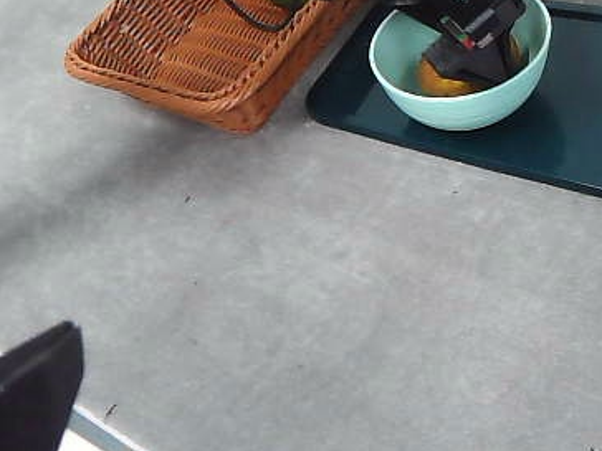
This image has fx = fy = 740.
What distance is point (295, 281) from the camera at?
Depth: 47.6cm.

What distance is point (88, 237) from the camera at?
Depth: 56.0cm.

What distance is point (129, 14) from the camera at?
Depth: 63.1cm.

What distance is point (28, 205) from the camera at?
Depth: 60.2cm.

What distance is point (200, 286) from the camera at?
Depth: 49.8cm.

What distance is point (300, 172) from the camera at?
Depth: 53.1cm.

